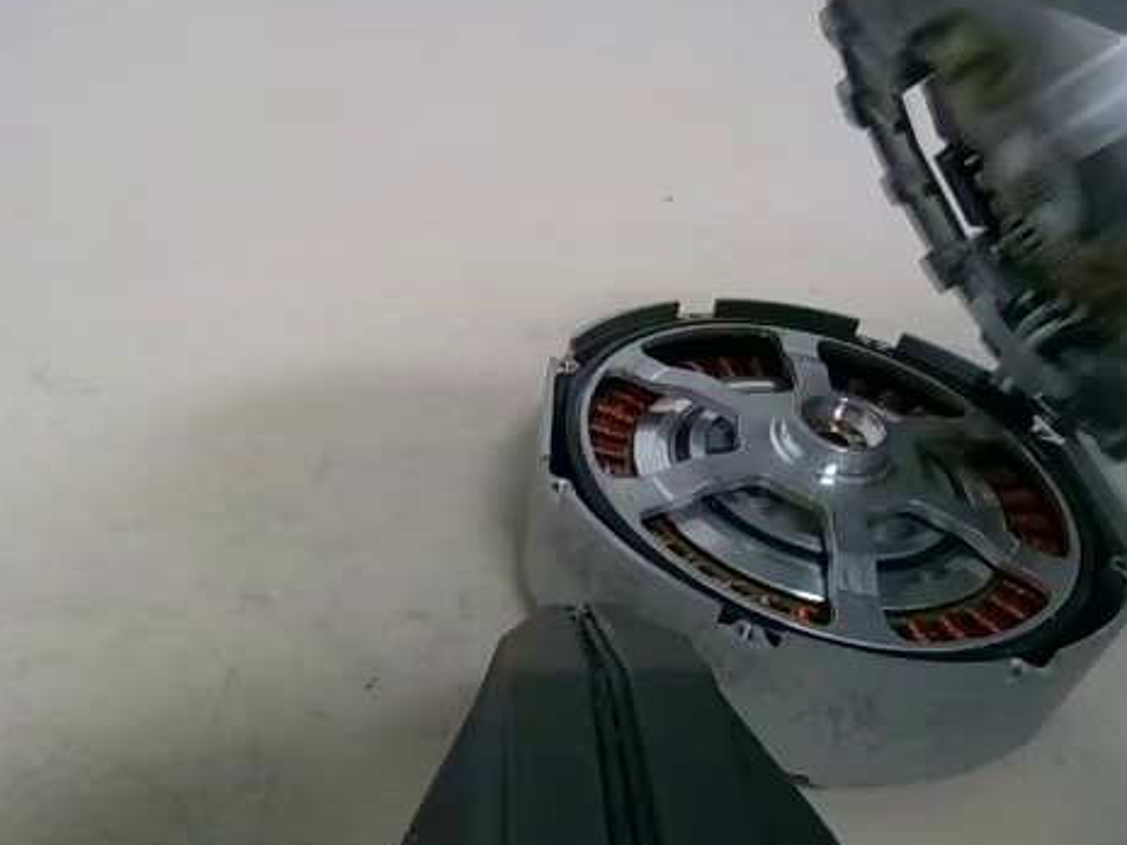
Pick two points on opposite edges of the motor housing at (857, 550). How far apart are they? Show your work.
Actual span ≈ 8.7 cm
Endpoints: (563, 355), (1068, 691)
Span in pixels = sqrt((1068 - 563)^2 + (691 - 355)^2) = 607 px
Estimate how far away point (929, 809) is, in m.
0.14
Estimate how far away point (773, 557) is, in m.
0.13
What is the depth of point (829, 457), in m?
0.14
